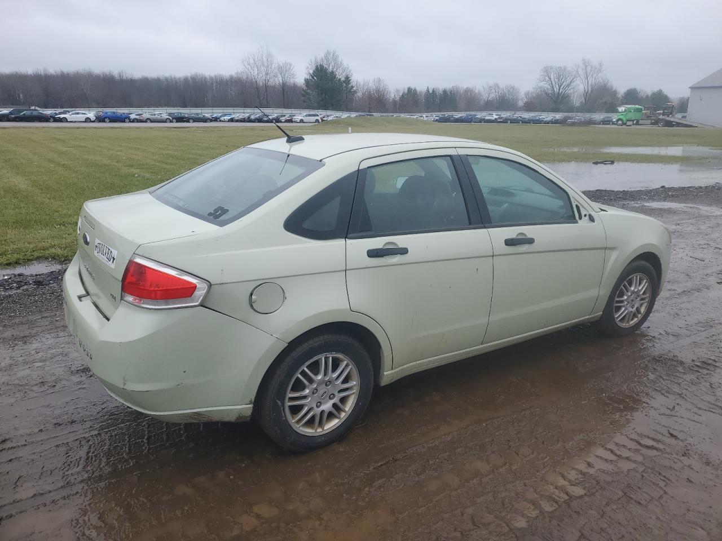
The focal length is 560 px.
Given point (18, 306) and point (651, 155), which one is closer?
point (18, 306)

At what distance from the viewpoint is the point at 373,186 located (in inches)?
138

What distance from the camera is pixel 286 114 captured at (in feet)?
247

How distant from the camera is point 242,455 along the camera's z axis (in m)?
3.28

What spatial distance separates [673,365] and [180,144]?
25.6m

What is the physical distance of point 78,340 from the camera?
10.5ft

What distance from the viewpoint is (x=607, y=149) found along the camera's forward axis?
106ft

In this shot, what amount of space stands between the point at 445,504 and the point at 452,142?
2.40 m

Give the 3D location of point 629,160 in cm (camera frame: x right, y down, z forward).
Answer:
(1162, -474, 2436)

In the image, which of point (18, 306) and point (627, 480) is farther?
point (18, 306)

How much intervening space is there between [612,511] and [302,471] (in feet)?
5.37

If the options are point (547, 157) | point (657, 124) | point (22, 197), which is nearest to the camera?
point (22, 197)

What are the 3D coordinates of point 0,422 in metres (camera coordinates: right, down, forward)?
(-2.25, 0.95, 3.52)

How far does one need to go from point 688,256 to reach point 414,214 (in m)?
5.90

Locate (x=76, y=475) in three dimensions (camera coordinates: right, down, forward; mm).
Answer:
(-1544, 1116, 3059)

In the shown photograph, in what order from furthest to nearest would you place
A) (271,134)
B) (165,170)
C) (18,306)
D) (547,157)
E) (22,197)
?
(271,134)
(547,157)
(165,170)
(22,197)
(18,306)

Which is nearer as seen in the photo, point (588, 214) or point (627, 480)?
point (627, 480)

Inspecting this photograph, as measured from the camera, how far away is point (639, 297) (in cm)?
502

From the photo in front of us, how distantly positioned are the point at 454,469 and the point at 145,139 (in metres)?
29.7

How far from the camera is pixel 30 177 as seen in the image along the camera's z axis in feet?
45.7

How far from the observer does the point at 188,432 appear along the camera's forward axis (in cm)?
350

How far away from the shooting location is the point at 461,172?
3.89 m

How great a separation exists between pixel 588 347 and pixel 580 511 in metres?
2.25
